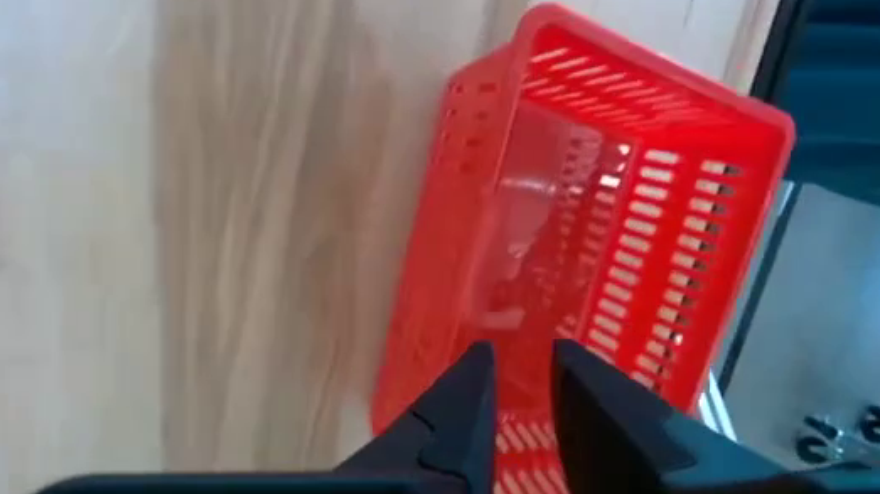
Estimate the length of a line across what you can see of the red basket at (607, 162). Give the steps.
True size ≈ 11.3 cm
Edges: (411, 236), (712, 349)
Apparent size = √((712 - 411)² + (349 - 236)²) = 322 px
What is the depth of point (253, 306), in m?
0.17
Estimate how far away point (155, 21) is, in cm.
13.4
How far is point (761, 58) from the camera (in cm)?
24.7
